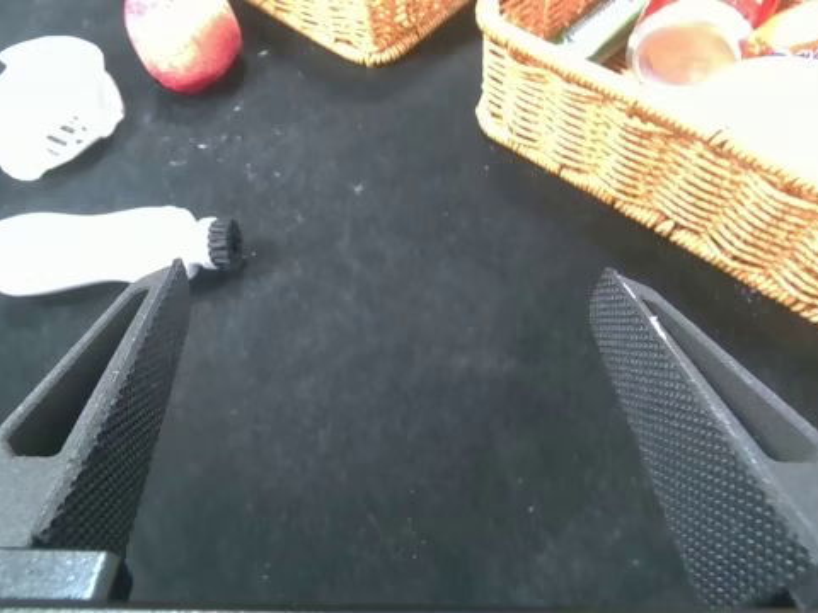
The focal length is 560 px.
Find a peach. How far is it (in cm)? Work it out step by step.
Pixel: (183, 38)
Edges: (133, 46), (241, 46)
Apparent size = 241 - 133 = 108 px
Real size ≈ 6.8 cm
Distance = focal length × real size / apparent size = 560 × 6.8 / 108 = 35.3 cm
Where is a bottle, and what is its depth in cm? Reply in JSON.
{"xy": [89, 252], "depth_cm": 29.5}
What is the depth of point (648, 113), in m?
0.219
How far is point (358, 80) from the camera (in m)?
0.361
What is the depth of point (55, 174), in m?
0.376
